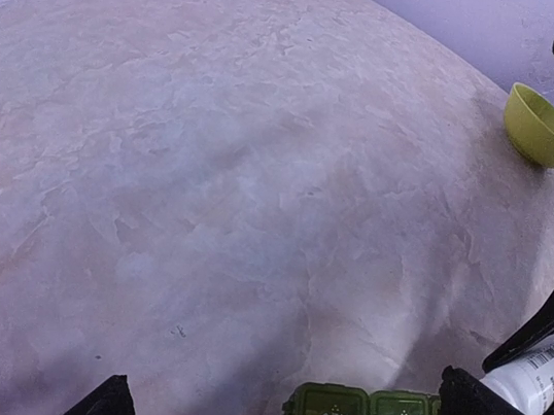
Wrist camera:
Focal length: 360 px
toward the white bottle, the camera-relative depth direction for the lime-green bowl at pixel <539, 129>: closer
As seen in the photo, from the lime-green bowl at pixel <539, 129> the gripper is off to the left.
The answer for where the lime-green bowl at pixel <539, 129> is vertically in the image relative to the white bottle is up.
The gripper lines up with the white bottle by moving to the right.
